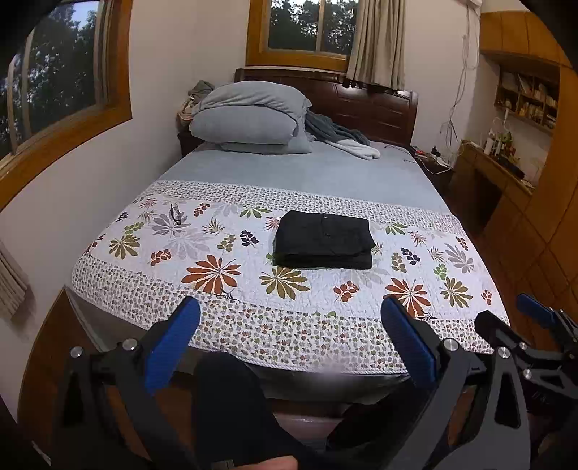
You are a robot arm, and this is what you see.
Tell me how far into the scene the spot at column 295, row 329 sits, measured from the camera. Report lengths in inches.
Answer: around 21.6 in
Depth estimate for the spot at column 152, row 80, please. Report lengths in inches.
Answer: around 49.8 in
Between the spot at column 237, row 63 and the spot at column 344, row 354, which is further from where the shot was taken?
Answer: the spot at column 237, row 63
Is the spot at column 109, row 240 more in the foreground than the spot at column 276, row 96? (Y/N)
Answer: Y
Kindly provide the distance between the spot at column 237, row 63 and the spot at column 152, row 80. Report lengths in inches.
Answer: around 36.5 in
Find the distance between the spot at column 427, row 357 and the camera. Report lengths in inches.
Answer: around 2.7 in
Kindly provide the distance between the spot at column 427, row 357 and the spot at column 344, row 354. Report lengths in inches.
Answer: around 20.1 in
How distant is the spot at column 276, row 96 from the spot at column 109, row 240, in inches?
Answer: around 49.6 in
